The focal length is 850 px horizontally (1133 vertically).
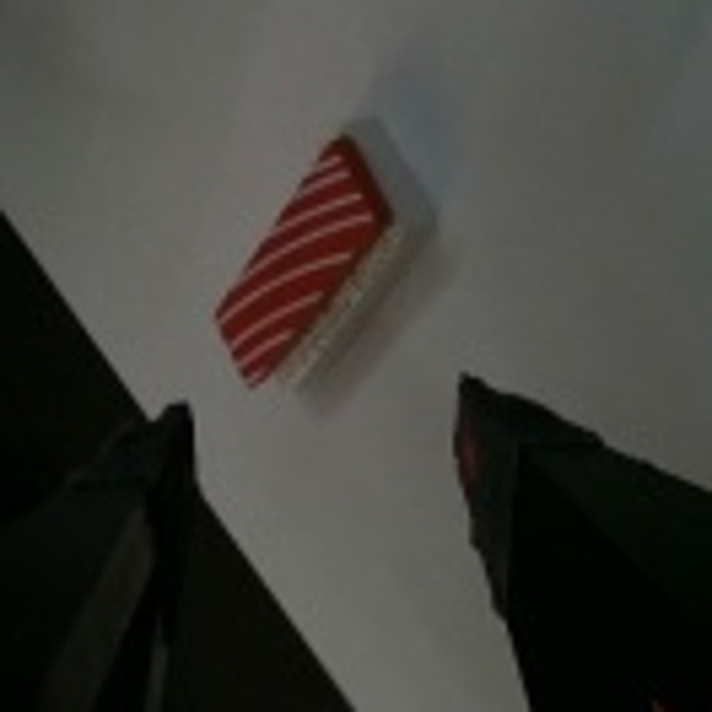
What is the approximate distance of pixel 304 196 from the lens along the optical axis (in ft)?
0.942

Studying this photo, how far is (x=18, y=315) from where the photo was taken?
45.0 centimetres

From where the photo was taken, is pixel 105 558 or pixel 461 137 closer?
pixel 105 558

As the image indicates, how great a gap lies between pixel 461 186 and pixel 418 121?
22mm

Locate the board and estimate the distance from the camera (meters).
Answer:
(617, 24), 0.239 meters

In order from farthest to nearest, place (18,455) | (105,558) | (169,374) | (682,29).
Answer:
(18,455) > (169,374) > (682,29) > (105,558)

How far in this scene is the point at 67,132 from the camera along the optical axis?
389 mm

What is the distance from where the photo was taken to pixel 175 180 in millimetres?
354

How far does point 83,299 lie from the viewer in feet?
1.351

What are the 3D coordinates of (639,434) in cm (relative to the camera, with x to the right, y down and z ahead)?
(8.5, 1.8, 26.5)

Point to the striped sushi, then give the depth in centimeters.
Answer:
(304, 250), 29.2 centimeters

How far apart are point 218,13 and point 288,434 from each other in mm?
129

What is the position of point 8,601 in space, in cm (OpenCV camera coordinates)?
(-3.5, 1.9, 8.3)

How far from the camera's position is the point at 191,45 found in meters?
0.331

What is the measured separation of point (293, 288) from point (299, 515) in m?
0.092

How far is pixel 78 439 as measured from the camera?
1.458ft

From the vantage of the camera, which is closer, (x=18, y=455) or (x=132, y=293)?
(x=132, y=293)

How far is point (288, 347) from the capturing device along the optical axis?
1.020 ft
